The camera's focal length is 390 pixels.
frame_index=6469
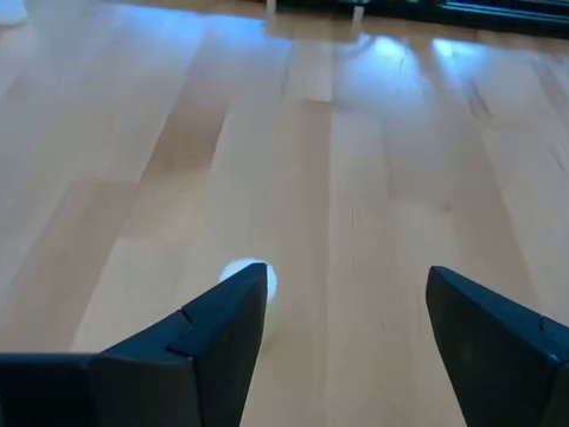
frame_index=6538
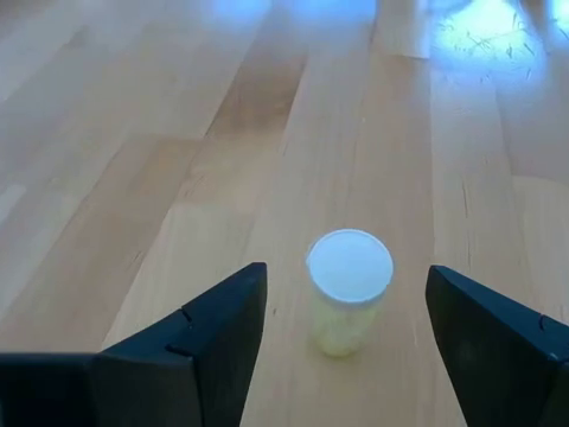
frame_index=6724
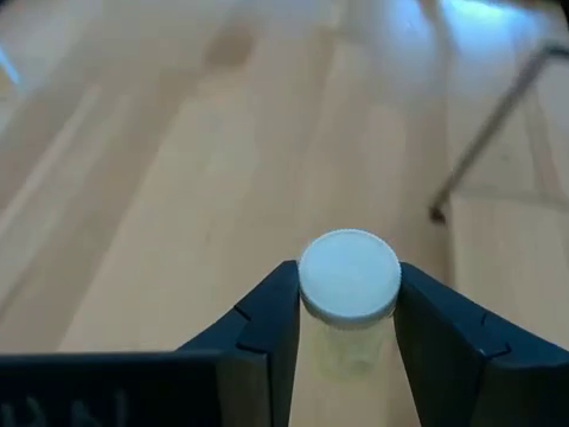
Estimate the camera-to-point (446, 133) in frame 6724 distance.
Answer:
~408 millimeters.
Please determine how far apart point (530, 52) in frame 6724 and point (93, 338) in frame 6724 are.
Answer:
~603 millimeters.
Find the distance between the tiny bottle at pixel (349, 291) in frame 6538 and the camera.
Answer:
~114 millimeters.
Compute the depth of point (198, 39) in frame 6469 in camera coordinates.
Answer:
~422 millimeters.
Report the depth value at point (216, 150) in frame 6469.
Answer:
~318 millimeters.
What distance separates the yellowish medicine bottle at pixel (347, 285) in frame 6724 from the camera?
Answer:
~94 millimeters.
